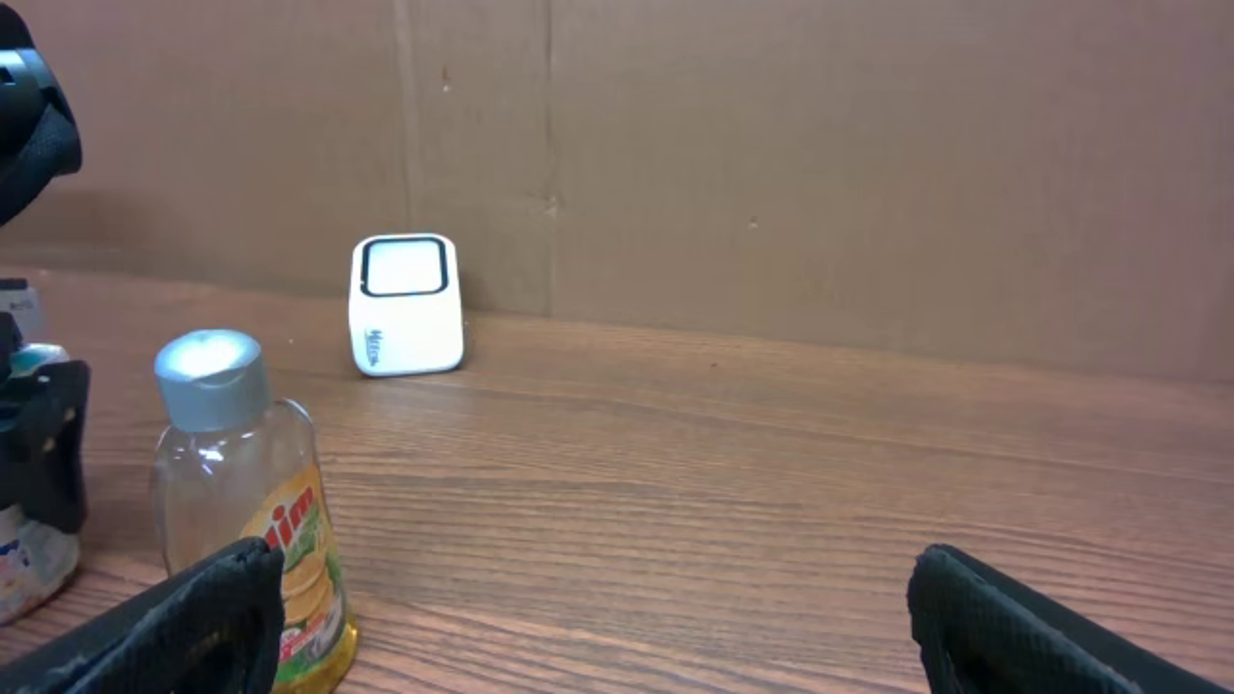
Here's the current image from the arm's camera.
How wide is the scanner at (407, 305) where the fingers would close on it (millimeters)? 90 mm
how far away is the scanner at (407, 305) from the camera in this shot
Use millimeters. 511 mm
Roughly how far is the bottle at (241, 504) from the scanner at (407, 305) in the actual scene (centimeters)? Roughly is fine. 31 cm
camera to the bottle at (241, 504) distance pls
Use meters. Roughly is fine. 0.22 m
